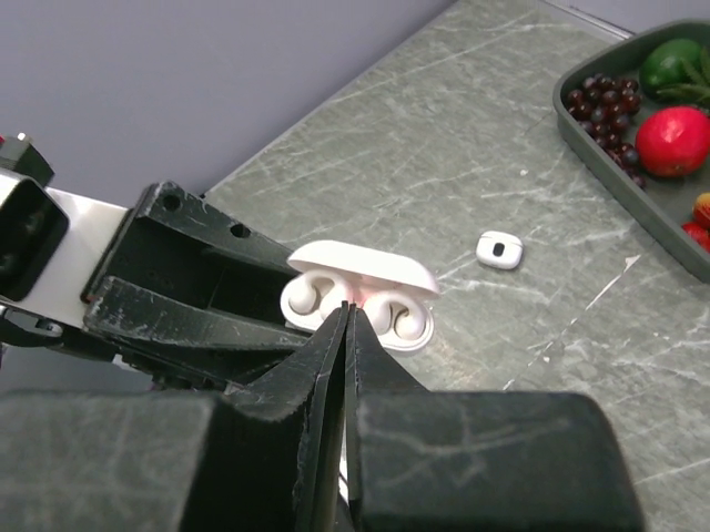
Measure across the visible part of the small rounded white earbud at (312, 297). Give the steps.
Physical size ≈ 2.6 cm
Endpoints: (294, 311), (340, 276)
Size in the image = √((340 - 294)² + (311 - 276)²) = 58 px
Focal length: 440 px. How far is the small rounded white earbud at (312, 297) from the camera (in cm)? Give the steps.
Depth = focal length × physical size / size in the image = 440 × 2.6 / 58 = 19.7 cm
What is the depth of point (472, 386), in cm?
49.2
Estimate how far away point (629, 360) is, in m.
0.472
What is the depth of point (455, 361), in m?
0.507
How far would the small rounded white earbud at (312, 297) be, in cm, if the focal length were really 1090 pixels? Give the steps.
Depth = focal length × physical size / size in the image = 1090 × 2.6 / 58 = 48.9 cm
